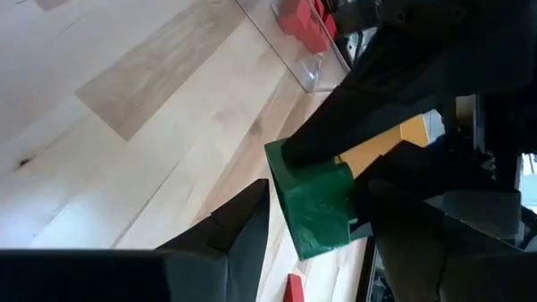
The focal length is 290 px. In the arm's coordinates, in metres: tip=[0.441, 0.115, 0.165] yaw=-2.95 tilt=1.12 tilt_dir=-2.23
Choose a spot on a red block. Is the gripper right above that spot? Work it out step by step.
Red block: at (295, 7)
Spot straight below the gripper: (100, 205)
Error right in the image ≈ 0.192 m
Error up in the image ≈ 0.282 m
Image right, in the arm's axes = (cos(yaw), sin(yaw)) = (cos(-2.95), sin(-2.95)) = (-0.982, -0.190)
Image up, in the arm's axes = (-sin(yaw), cos(yaw)) = (0.190, -0.982)
Move = error right × image right + error up × image up = 0.192 × (-0.982, -0.190) + 0.282 × (0.190, -0.982) = (-0.135, -0.313) m
Goal = tip + move = (0.441, 0.115) + (-0.135, -0.313) = (0.306, -0.198) m
Distance to move = √((-0.135)² + (-0.313)²) = 0.341 m
Lined up (within 0.02 m)? 0.341 ≥ 0.02, so no
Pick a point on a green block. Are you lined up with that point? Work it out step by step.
Green block: at (314, 186)
Spot straight below the gripper: (100, 205)
Error right in the image ≈ -0.018 m, ignoring height (the point only appears right of the landing spot because of the viewpoint)
Error up in the image ≈ 0.000 m
Image right, in the arm's axes = (cos(yaw), sin(yaw)) = (cos(-2.95), sin(-2.95)) = (-0.982, -0.190)
Image up, in the arm's axes = (-sin(yaw), cos(yaw)) = (0.190, -0.982)
Move = error right × image right + error up × image up = -0.018 × (-0.982, -0.190) + 0.000 × (0.190, -0.982) = (0.018, 0.003) m
Goal = tip + move = (0.441, 0.115) + (0.018, 0.003) = (0.459, 0.118) m
Distance to move = √(0.018² + 0.003²) = 0.018 m
Lined up (within 0.02 m)? 0.018 < 0.02, so yes
